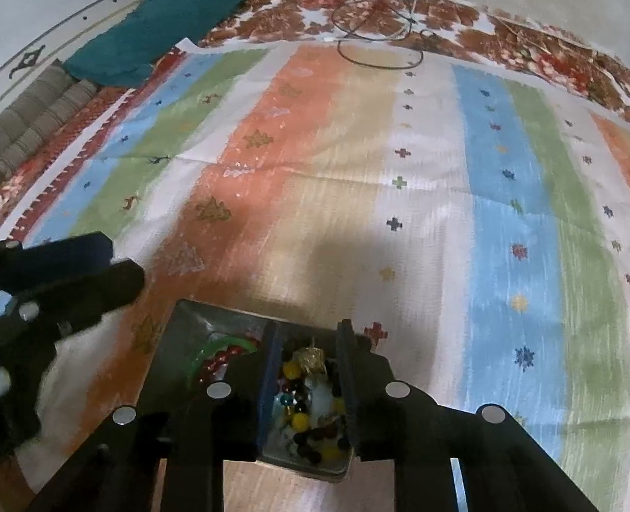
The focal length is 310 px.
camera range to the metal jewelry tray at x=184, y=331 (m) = 0.212
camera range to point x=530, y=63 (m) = 0.515
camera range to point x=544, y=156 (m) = 0.350
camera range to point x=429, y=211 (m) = 0.306
